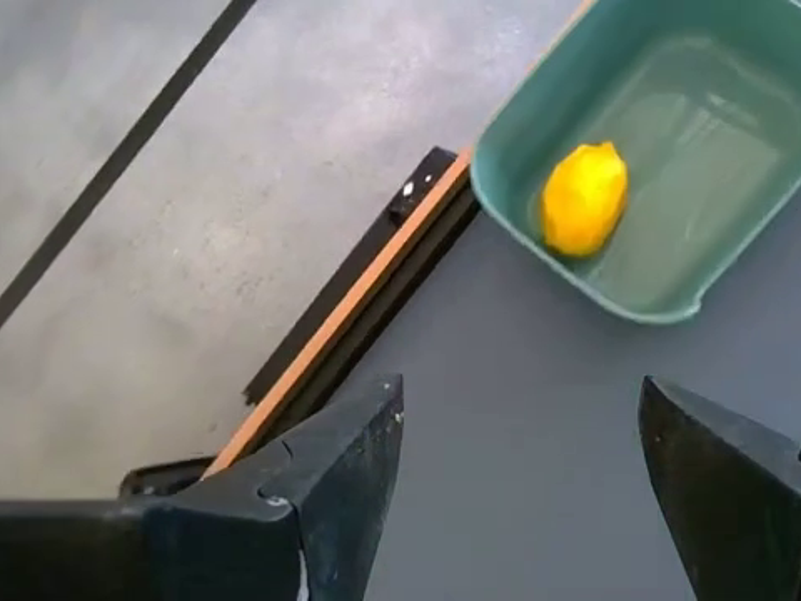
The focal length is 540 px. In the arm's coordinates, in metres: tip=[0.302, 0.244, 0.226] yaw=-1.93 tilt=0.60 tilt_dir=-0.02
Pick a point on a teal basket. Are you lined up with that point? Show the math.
Teal basket: at (725, 85)
Going straight down, the gripper lands at: (576, 416)
Error right in the image ~ 0.101 m
Error up in the image ~ 0.204 m
Image right, in the arm's axes = (cos(yaw), sin(yaw)) = (cos(-1.93), sin(-1.93)) = (-0.352, -0.936)
Image up, in the arm's axes = (-sin(yaw), cos(yaw)) = (0.936, -0.352)
Move = error right * image right + error up * image up = 0.101 * (-0.352, -0.936) + 0.204 * (0.936, -0.352) = (0.155, -0.166) m
Goal = tip + move = (0.302, 0.244) + (0.155, -0.166) = (0.457, 0.078) m
Length of the move = sqrt(0.155**2 + (-0.166)**2) = 0.227 m
Lined up (within 0.02 m)? 0.227 >= 0.02, so no
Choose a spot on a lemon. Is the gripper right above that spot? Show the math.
Lemon: at (583, 197)
Going straight down, the gripper lands at: (576, 416)
Error right in the image ~ 0.010 m
Error up in the image ~ 0.119 m
Image right, in the arm's axes = (cos(yaw), sin(yaw)) = (cos(-1.93), sin(-1.93)) = (-0.352, -0.936)
Image up, in the arm's axes = (-sin(yaw), cos(yaw)) = (0.936, -0.352)
Move = error right * image right + error up * image up = 0.010 * (-0.352, -0.936) + 0.119 * (0.936, -0.352) = (0.108, -0.051) m
Goal = tip + move = (0.302, 0.244) + (0.108, -0.051) = (0.410, 0.193) m
Length of the move = sqrt(0.108**2 + (-0.051)**2) = 0.119 m
Lined up (within 0.02 m)? 0.119 >= 0.02, so no
